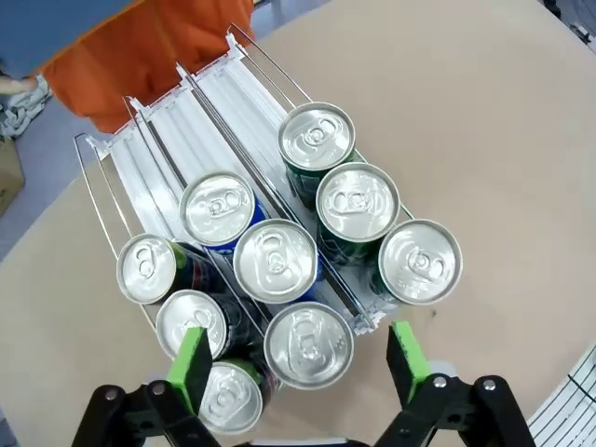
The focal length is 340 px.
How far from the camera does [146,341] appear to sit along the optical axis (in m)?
0.335

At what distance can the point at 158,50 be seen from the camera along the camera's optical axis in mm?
422

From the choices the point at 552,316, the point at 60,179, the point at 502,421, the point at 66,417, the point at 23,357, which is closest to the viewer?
the point at 502,421

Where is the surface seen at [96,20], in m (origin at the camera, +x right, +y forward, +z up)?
(-0.156, 0.188, 0.158)

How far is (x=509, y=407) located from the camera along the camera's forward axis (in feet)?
0.250

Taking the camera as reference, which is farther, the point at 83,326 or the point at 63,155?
the point at 63,155

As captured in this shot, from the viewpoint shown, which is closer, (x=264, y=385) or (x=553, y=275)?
(x=264, y=385)

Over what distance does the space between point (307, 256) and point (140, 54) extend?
42.2 cm

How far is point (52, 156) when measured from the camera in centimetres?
148.6

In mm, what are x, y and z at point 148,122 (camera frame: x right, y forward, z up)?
(-197, 393, 135)

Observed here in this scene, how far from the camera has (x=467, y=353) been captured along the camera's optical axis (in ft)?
0.988

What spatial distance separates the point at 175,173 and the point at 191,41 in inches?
8.89

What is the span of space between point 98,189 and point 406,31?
475mm

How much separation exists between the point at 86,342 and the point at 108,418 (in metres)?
0.351

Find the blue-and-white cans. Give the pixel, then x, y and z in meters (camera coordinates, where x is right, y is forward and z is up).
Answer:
(277,262), at (-0.013, 0.198, -0.022)

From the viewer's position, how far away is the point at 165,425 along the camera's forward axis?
0.076 metres

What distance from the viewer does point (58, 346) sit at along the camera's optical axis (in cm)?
34.2

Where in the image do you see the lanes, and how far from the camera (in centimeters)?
[187,122], 38.5 centimeters

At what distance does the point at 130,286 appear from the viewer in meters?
0.224

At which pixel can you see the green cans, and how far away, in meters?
[354,199], 0.202 meters
